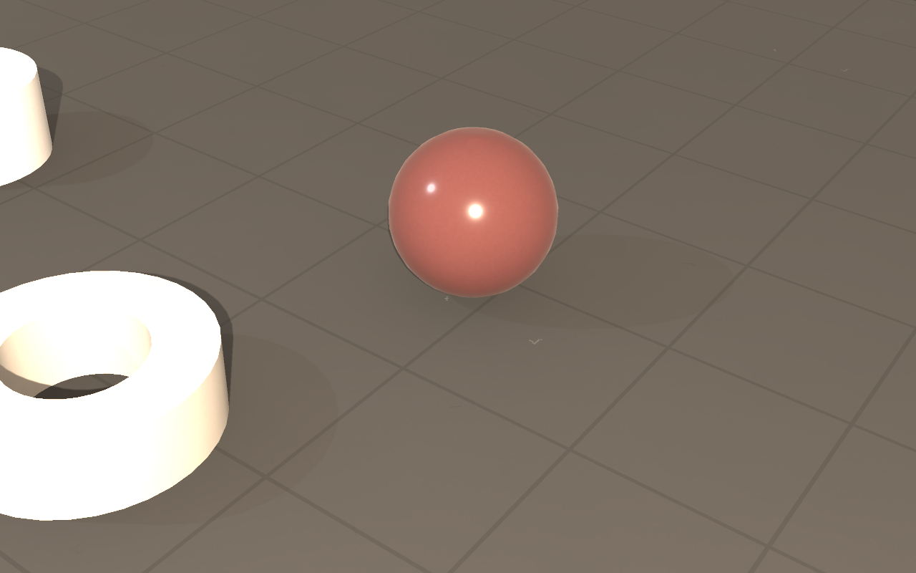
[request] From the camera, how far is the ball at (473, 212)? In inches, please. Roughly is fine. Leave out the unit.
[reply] 10
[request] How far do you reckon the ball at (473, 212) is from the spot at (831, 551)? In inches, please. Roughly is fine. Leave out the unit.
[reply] 4
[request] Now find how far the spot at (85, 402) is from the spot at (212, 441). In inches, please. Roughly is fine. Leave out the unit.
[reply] 1
